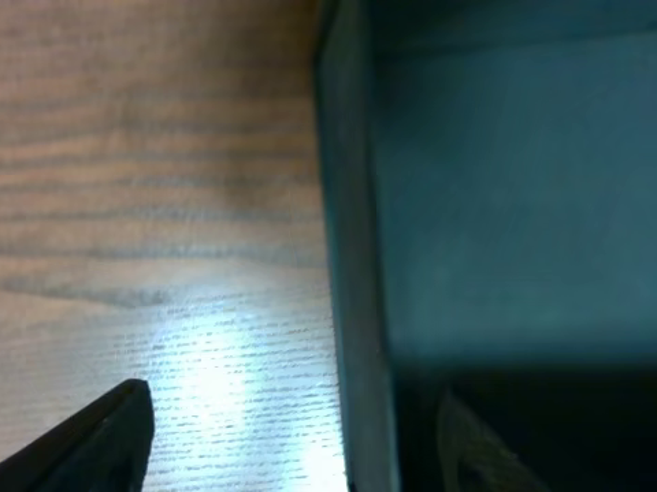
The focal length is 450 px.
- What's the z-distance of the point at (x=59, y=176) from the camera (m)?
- 0.162 metres
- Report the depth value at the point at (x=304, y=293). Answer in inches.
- 7.1 inches
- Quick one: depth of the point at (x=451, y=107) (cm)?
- 17.1 centimetres
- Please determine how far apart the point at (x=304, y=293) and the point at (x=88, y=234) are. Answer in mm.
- 88 millimetres
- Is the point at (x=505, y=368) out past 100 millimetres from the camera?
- Yes
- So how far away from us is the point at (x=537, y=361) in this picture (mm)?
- 194 millimetres
